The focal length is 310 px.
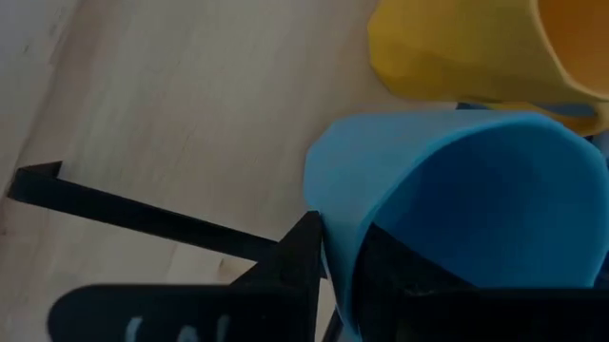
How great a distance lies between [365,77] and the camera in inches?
7.51

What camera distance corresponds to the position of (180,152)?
0.511 feet

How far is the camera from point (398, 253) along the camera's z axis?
72 mm

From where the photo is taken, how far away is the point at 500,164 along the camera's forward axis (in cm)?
12.1

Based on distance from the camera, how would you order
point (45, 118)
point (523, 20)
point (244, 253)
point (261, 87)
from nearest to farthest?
point (523, 20), point (244, 253), point (261, 87), point (45, 118)

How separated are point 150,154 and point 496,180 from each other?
15.7 cm

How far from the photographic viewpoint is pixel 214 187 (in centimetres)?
16.5

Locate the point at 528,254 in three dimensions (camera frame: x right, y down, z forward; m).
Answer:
(0.087, 0.031, 0.120)

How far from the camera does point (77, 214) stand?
0.382 ft

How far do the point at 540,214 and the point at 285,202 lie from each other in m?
0.121

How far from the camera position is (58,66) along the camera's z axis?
0.249 metres

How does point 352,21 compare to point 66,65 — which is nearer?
point 352,21

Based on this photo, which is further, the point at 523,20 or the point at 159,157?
the point at 159,157

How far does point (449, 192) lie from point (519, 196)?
0.090 ft

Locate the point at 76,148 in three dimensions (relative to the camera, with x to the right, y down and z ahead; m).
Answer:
(-0.106, -0.012, 0.140)

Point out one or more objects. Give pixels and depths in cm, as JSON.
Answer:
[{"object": "blue mug", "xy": [477, 199], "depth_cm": 13.5}, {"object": "orange mug", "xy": [477, 47], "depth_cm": 11.9}]

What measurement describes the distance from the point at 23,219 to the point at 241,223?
0.703 ft

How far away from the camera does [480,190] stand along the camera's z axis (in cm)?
13.3
